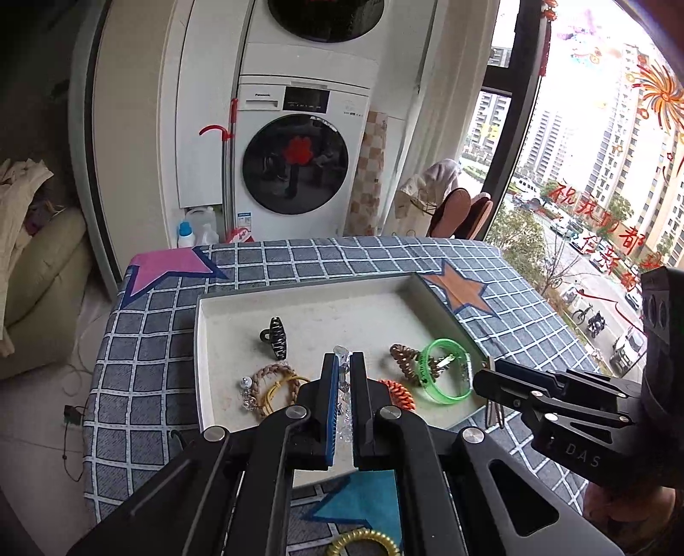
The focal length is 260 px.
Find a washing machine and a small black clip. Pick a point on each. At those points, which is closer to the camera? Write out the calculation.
Washing machine: pixel (298, 130), depth ≈ 96.8 cm
Small black clip: pixel (274, 335), depth ≈ 25.2 cm
Compare the depths: 25.2 < 96.8
Answer: small black clip
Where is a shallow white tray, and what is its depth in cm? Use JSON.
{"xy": [371, 313], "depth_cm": 33.5}
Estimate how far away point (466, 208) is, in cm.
85.4
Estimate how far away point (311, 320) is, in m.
0.31
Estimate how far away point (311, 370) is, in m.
0.26
